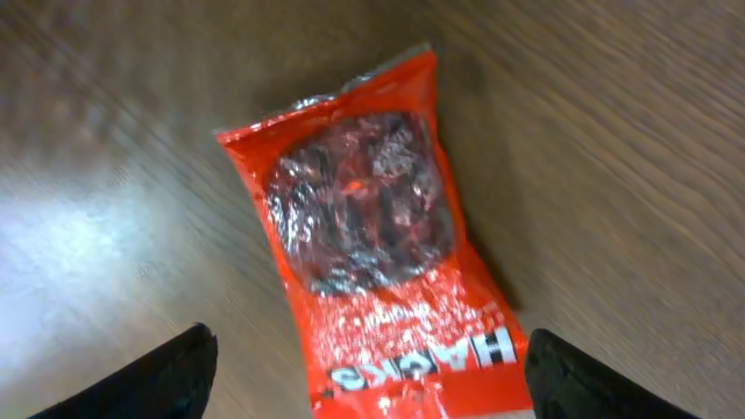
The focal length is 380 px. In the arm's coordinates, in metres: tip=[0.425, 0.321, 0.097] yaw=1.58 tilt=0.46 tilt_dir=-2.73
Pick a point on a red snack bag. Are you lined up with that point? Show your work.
Red snack bag: at (414, 342)
Spot straight below the gripper: (401, 285)
Gap right in the image ≈ 0.006 m
Gap up in the image ≈ -0.027 m
Image right, in the arm's axes = (cos(yaw), sin(yaw)) = (cos(1.58), sin(1.58)) = (-0.009, 1.000)
Image up, in the arm's axes = (-sin(yaw), cos(yaw)) = (-1.000, -0.009)
Move = gap right × image right + gap up × image up = 0.006 × (-0.009, 1.000) + (-0.027) × (-1.000, -0.009) = (0.027, 0.006) m
New position = tip + move = (0.425, 0.321) + (0.027, 0.006) = (0.452, 0.327) m
Distance to move = √(0.027² + 0.006²) = 0.028 m
Lined up (within 0.02 m)? 0.028 ≥ 0.02, so no
